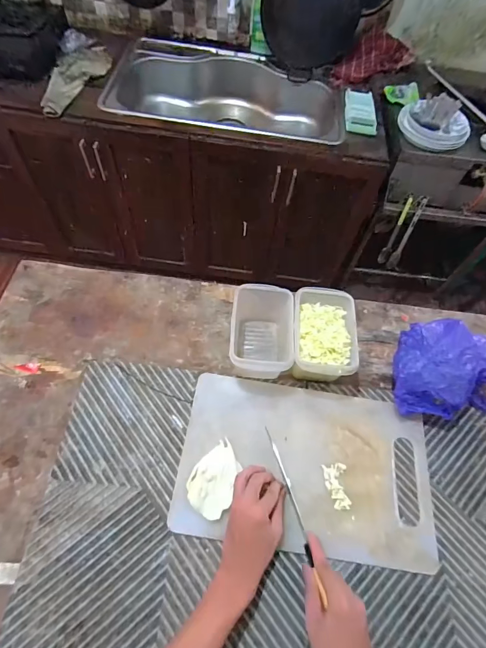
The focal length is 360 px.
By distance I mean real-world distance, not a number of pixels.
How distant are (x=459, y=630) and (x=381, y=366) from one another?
1.289ft

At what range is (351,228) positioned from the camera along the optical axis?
1.435 metres

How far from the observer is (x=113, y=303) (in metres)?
0.717

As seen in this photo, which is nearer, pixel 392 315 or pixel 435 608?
pixel 435 608

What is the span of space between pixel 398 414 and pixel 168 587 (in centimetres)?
44.7

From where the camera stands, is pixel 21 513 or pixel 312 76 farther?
pixel 312 76

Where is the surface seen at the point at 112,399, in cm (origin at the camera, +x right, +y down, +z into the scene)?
(-22.4, 12.9, 61.7)

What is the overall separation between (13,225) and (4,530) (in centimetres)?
152.7

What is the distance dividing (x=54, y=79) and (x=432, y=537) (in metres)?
1.635

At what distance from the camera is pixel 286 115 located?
1.501m

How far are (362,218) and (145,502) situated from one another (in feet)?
4.127

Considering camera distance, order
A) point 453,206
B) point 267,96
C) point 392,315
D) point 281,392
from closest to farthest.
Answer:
1. point 281,392
2. point 392,315
3. point 453,206
4. point 267,96

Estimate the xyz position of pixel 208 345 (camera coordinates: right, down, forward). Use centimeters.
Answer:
(-6.7, 4.2, 68.7)

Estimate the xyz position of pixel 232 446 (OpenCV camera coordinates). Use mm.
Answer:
(-16, 200, 585)

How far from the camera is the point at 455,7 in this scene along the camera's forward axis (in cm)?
126.1

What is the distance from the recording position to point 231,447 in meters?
0.581

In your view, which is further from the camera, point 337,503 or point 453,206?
point 453,206

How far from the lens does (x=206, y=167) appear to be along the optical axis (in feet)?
4.306

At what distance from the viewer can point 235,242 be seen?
5.102 ft

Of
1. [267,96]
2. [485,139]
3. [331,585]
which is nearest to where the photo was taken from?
[331,585]

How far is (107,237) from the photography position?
5.328 feet

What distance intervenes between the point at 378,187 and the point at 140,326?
103.7cm

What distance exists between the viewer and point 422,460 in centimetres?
59.2
